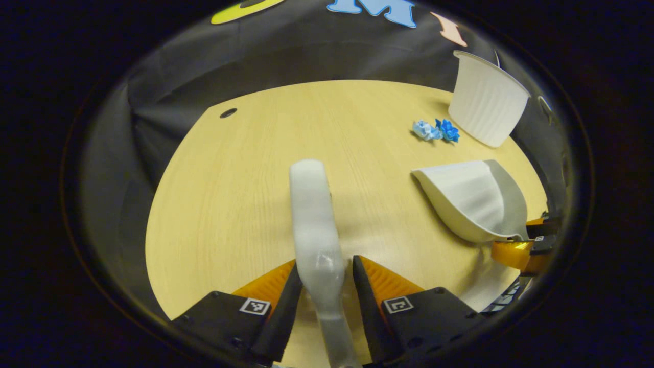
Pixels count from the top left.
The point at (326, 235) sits 11.2 cm from the camera.
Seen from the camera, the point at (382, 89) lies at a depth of 40.9 cm.
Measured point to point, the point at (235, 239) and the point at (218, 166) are 15.6 cm apart.
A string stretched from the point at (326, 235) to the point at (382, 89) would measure 51.8 cm.
